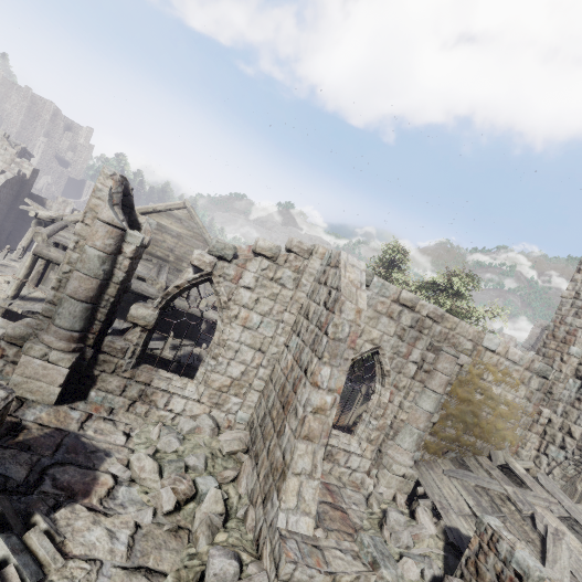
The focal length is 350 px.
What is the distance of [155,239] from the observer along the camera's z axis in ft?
54.5

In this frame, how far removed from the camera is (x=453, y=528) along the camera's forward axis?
29.4 feet

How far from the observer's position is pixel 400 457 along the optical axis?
10546 mm

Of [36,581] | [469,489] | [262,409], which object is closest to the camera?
[36,581]

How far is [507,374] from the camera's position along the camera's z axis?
11.8 metres

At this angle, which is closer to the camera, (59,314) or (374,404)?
(59,314)

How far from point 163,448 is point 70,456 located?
1818 millimetres

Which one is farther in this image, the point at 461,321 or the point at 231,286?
the point at 461,321

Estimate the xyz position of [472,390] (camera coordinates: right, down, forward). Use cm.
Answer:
(595, 330, 1156)

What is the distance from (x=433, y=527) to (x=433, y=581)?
64.6 inches

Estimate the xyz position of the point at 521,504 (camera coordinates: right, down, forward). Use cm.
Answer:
(659, 612, 994)

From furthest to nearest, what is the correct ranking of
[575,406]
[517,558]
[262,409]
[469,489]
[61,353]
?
[575,406]
[469,489]
[262,409]
[61,353]
[517,558]

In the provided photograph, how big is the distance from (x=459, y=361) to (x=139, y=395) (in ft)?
30.9

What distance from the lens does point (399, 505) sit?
9992 millimetres

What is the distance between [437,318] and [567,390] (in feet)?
19.0

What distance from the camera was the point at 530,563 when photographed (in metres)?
6.05

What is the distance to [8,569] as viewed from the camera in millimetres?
4068

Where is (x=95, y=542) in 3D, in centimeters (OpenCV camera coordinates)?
(-295, 381, 520)

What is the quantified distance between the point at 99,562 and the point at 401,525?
272 inches

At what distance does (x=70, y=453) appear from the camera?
22.1 ft

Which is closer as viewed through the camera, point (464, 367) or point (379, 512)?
point (379, 512)

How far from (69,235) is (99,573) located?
13.0m

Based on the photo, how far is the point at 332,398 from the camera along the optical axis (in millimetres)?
7000
